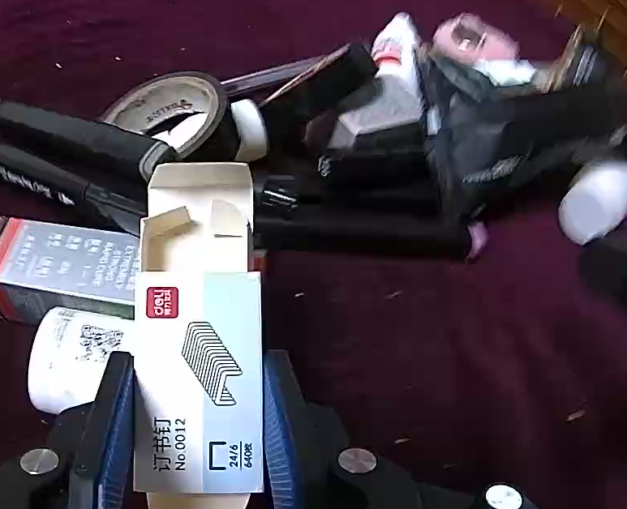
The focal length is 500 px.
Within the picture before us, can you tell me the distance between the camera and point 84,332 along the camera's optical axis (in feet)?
0.415

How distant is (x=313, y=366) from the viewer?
0.551 ft

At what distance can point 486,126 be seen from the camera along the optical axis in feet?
0.626

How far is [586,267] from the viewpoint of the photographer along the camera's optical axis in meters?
0.229

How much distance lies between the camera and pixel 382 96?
0.716 feet

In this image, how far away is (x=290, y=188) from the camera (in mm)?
197

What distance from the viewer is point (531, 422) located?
17.2cm

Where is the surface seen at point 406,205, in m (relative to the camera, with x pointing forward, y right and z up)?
(0.208, 0.040, 0.020)

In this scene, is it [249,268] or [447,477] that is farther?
[447,477]

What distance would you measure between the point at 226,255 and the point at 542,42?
1.356 feet

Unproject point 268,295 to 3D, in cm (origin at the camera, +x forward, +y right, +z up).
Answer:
(18.1, -1.6, -1.5)

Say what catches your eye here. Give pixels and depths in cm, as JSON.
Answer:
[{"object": "white jar", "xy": [74, 355], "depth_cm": 12.1}, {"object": "tape roll", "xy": [179, 112], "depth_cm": 18.2}, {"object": "maroon tablecloth", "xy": [394, 343], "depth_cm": 18.1}]

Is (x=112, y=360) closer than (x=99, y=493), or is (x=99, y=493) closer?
(x=99, y=493)

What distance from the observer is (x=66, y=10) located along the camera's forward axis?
0.285 metres

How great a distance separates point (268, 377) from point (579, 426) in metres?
0.144

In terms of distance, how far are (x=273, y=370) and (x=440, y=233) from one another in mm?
118

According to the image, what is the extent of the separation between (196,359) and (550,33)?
47.4cm

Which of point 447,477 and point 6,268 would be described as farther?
point 447,477
